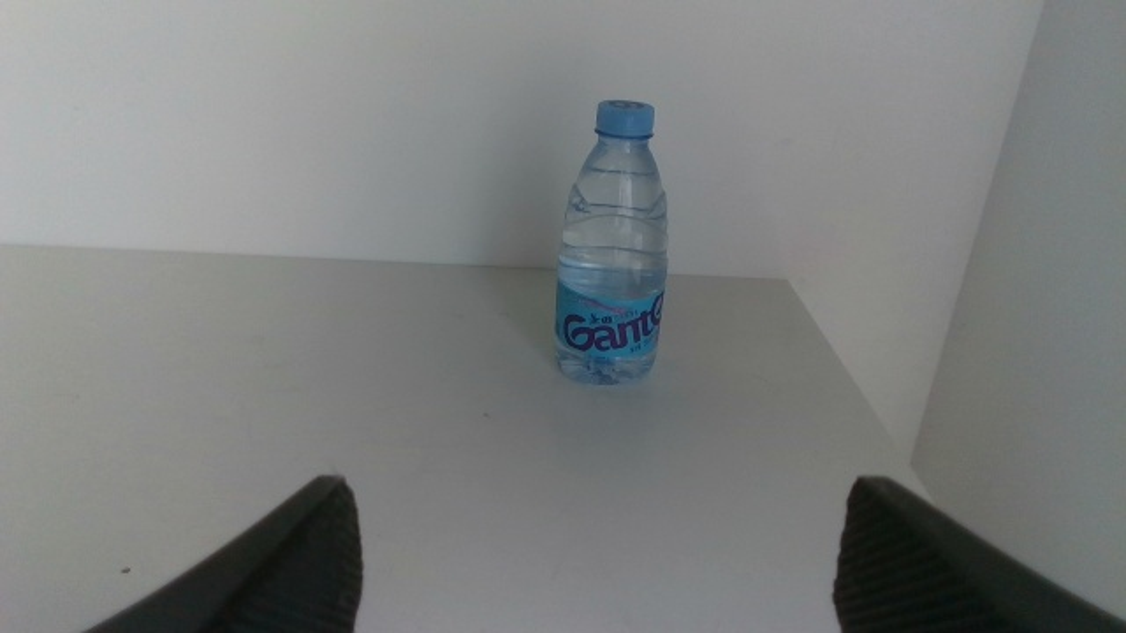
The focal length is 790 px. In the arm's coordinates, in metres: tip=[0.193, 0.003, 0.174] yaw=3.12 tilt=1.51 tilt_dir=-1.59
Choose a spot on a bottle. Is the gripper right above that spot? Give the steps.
Bottle: at (616, 222)
Where the gripper would land: below the picture
Gap right in the picture ~ 0.026 m
Gap up in the picture ~ 0.356 m
Picture right, in the arm's axes = (cos(yaw), sin(yaw)) = (cos(3.12), sin(3.12)) = (-1.000, 0.022)
Picture up, in the arm's axes = (-sin(yaw), cos(yaw)) = (-0.022, -1.000)
Move = gap right * picture right + gap up * picture up = 0.026 * (-1.000, 0.022) + 0.356 * (-0.022, -1.000) = (-0.034, -0.355) m
New position = tip + move = (0.193, 0.003) + (-0.034, -0.355) = (0.159, -0.352) m
Length of the move = sqrt((-0.034)**2 + (-0.355)**2) = 0.357 m
Lined up (within 0.02 m)? 0.357 >= 0.02, so no
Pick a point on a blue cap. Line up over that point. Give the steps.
Blue cap: at (623, 115)
Where the gripper would land: below the picture
Gap right in the picture ~ 0.026 m
Gap up in the picture ~ 0.370 m
Picture right, in the arm's axes = (cos(yaw), sin(yaw)) = (cos(3.12), sin(3.12)) = (-1.000, 0.022)
Picture up, in the arm's axes = (-sin(yaw), cos(yaw)) = (-0.022, -1.000)
Move = gap right * picture right + gap up * picture up = 0.026 * (-1.000, 0.022) + 0.370 * (-0.022, -1.000) = (-0.034, -0.369) m
New position = tip + move = (0.193, 0.003) + (-0.034, -0.369) = (0.159, -0.366) m
Length of the move = sqrt((-0.034)**2 + (-0.369)**2) = 0.371 m
Lined up already (within 0.02 m)? 0.371 >= 0.02, so no
